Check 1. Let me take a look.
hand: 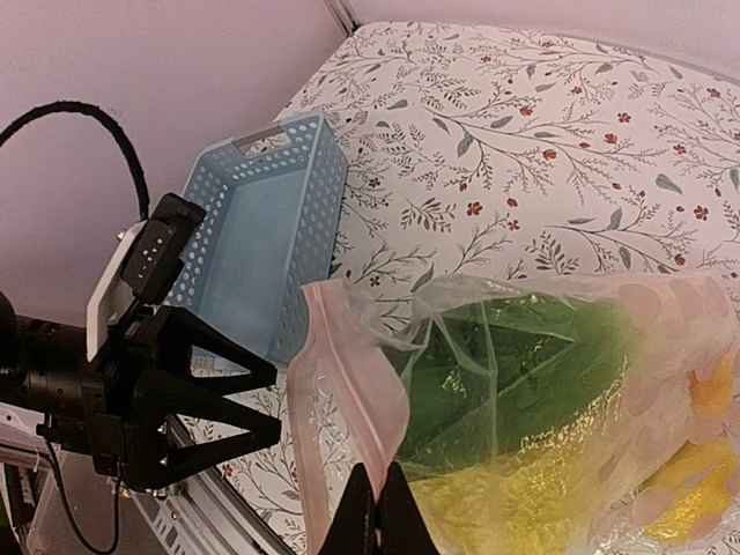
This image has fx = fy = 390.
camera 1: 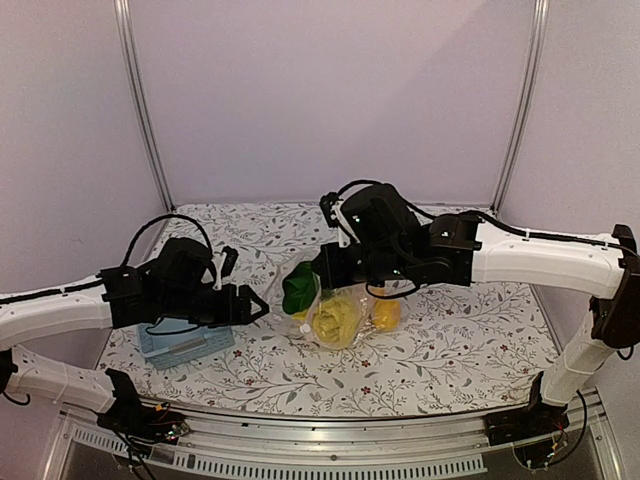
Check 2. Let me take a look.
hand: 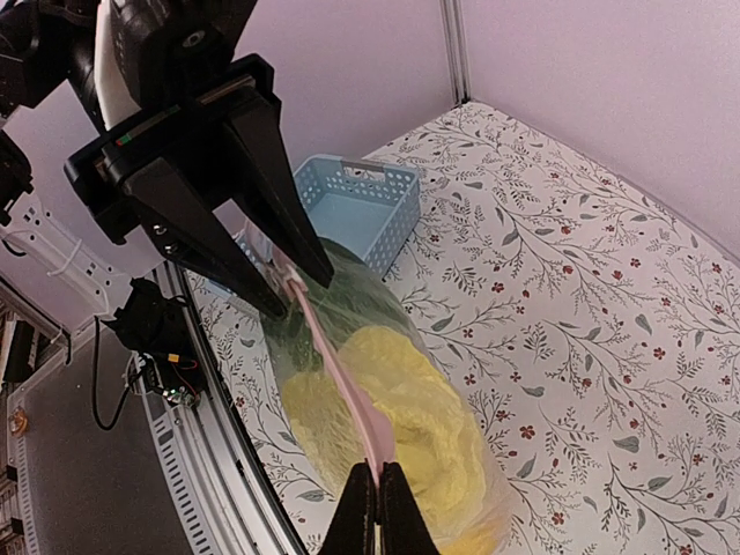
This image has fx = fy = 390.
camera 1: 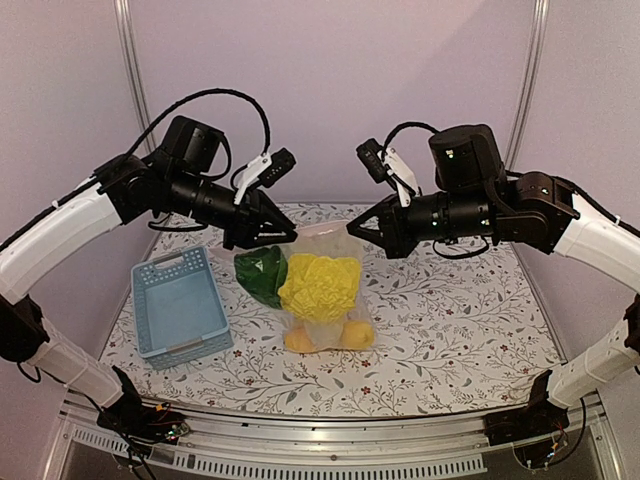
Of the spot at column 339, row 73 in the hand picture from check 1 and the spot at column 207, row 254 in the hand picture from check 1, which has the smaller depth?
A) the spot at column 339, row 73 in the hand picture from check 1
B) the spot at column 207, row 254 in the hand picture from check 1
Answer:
B
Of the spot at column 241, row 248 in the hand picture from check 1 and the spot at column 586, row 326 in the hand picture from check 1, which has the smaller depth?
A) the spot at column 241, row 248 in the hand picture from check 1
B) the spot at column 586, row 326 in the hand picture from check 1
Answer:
B
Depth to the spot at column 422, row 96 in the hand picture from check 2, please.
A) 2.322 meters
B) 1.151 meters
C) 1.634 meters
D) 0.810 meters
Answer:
D
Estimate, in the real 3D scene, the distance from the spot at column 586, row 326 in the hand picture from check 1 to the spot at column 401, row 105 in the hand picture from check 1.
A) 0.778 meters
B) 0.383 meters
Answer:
B
